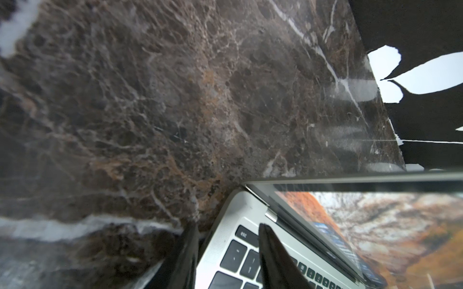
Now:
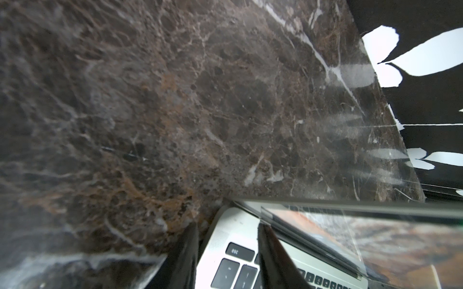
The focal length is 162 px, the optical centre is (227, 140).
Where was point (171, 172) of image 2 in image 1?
[205, 156]
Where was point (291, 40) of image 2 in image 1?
[308, 51]
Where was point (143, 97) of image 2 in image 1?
[188, 87]
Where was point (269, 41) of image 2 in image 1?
[290, 50]
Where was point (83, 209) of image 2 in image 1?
[136, 178]
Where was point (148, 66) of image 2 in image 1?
[194, 62]
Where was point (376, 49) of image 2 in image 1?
[380, 67]
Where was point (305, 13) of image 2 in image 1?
[320, 28]
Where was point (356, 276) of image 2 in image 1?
[354, 280]
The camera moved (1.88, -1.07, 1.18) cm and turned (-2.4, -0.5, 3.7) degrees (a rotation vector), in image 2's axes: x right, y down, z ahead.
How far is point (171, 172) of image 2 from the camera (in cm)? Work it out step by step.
In image 1: (205, 156)
Lens distortion: small
Without the rotation = (205, 156) rotated by (2.4, 0.5, -3.7) degrees = (207, 150)
Parallax in x = 207 − 171 = 36 px
Pixels from centre = 207 − 227 = -20 px
Depth = (focal length × move right − pixels from centre × move ahead) ÷ parallax = (162 × 1.88 − (-20) × 1.18) ÷ 36 = (304.56 − (-23.6)) ÷ 36 = 328.16 ÷ 36 = 9.1 cm
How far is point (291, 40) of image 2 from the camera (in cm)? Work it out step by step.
In image 1: (308, 51)
Lens distortion: small, but non-square pixels can throw off triangulation
Depth ≈ 14.8 cm
